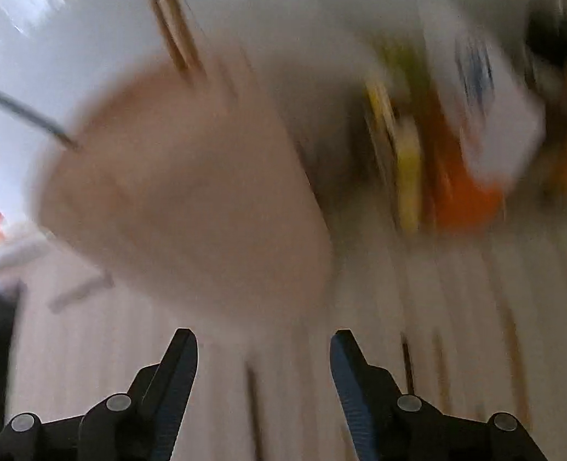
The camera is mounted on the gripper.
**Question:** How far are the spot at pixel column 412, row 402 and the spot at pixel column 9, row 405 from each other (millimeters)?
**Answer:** Around 555 mm.

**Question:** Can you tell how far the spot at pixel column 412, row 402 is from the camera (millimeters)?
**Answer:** Around 75 mm.

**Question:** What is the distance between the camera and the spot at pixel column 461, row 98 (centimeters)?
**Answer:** Around 20 cm.

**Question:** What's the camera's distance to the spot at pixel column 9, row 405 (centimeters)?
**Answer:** Around 33 cm.

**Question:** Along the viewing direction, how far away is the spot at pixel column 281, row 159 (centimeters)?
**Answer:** Around 20 cm.

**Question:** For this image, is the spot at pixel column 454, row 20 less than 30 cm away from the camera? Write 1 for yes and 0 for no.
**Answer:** 1

